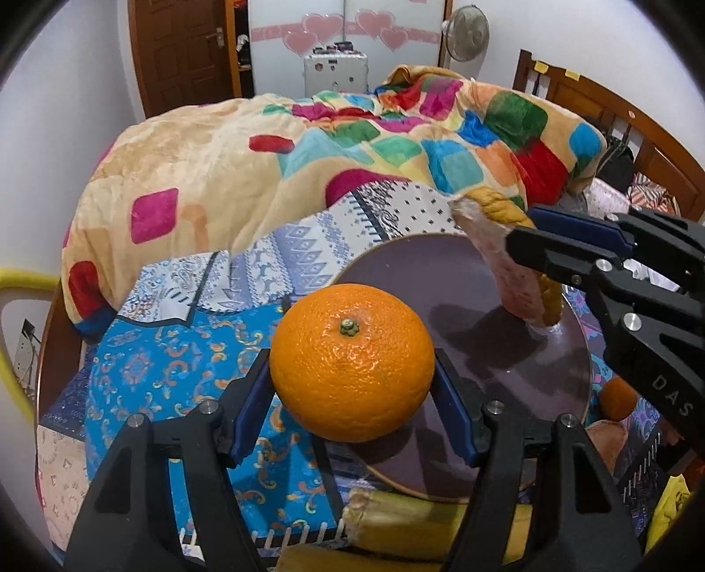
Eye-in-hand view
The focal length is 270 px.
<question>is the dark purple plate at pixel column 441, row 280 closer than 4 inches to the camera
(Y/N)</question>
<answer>N</answer>
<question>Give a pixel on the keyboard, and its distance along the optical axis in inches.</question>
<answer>There isn't a keyboard in this view.</answer>
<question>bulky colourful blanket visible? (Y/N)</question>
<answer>Y</answer>
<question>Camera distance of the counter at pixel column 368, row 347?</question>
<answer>I can't see the counter here.</answer>
